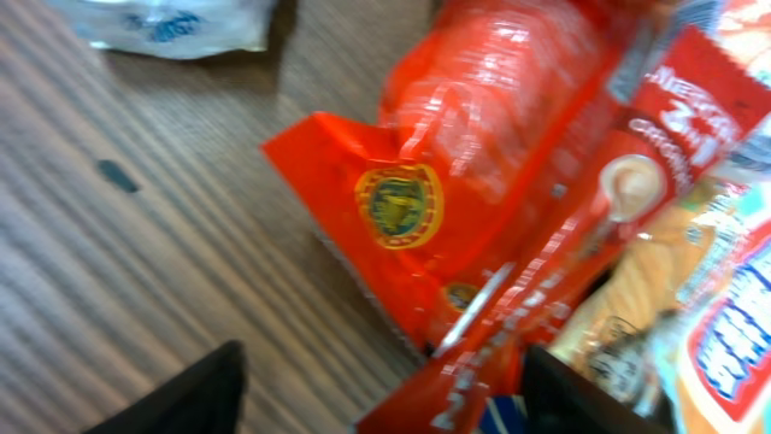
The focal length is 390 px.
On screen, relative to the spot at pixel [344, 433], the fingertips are higher.
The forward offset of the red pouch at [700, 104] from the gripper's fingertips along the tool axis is 30 millimetres.
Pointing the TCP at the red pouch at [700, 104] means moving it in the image up.
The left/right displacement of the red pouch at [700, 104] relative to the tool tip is 81 millimetres to the right.
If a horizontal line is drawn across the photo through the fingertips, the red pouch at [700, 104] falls above it.
